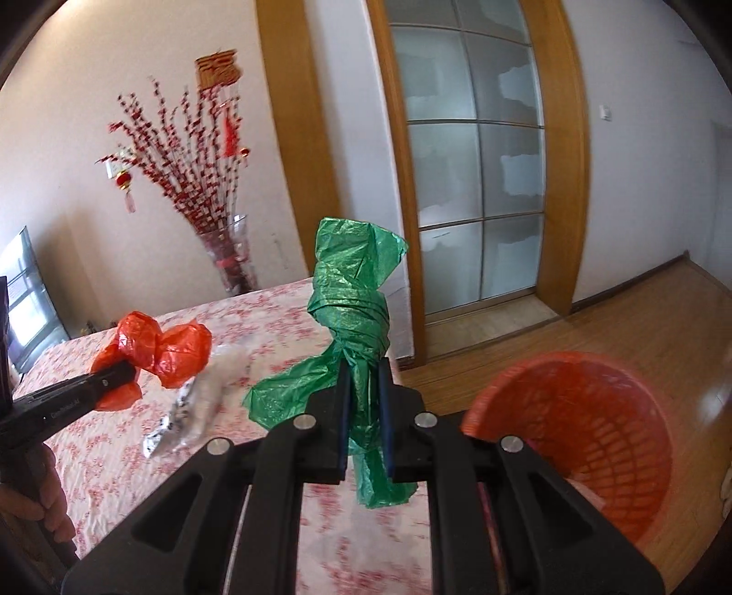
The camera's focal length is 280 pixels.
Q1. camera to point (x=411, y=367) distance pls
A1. Approx. 133.5 cm

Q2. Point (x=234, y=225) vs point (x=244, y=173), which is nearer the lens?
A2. Point (x=234, y=225)

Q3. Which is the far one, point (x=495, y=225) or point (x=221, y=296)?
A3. Point (x=495, y=225)

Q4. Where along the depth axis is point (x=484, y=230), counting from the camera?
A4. Approx. 138.2 cm

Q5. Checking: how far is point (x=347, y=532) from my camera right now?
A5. Approx. 16.8 cm

